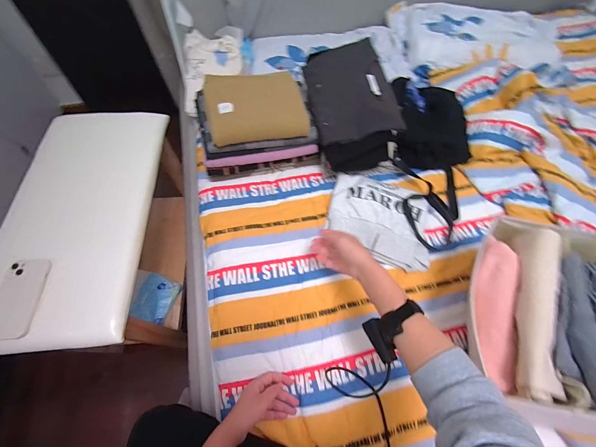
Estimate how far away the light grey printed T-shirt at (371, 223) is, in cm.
71.0
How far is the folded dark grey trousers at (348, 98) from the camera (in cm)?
72.7
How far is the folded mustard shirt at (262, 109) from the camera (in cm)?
68.2
